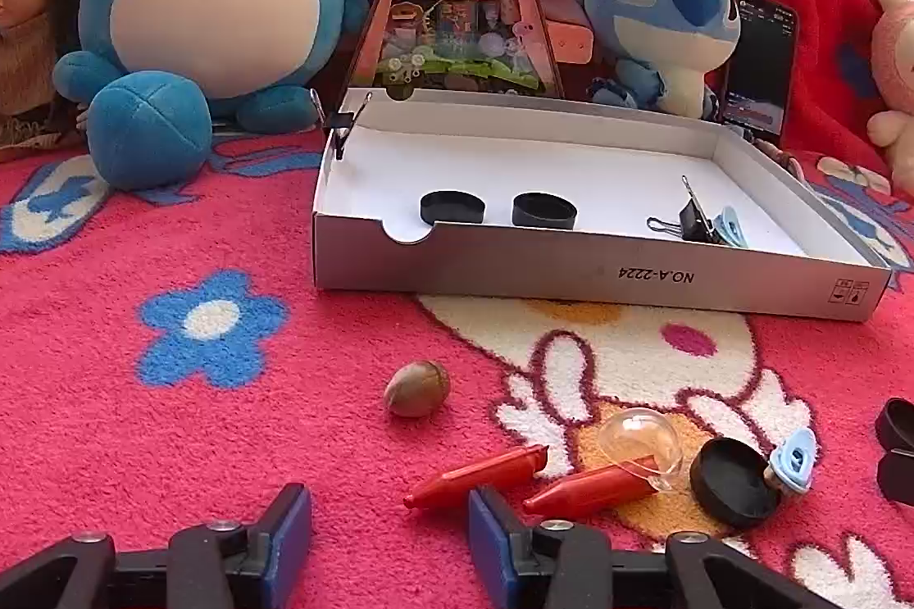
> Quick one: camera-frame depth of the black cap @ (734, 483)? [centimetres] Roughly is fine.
18 centimetres.
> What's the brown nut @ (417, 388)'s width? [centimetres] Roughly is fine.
2 centimetres.
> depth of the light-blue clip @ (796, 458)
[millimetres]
181 millimetres.
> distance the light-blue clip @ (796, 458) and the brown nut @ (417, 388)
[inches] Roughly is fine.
5 inches.
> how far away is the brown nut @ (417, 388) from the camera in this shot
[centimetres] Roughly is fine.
20 centimetres.
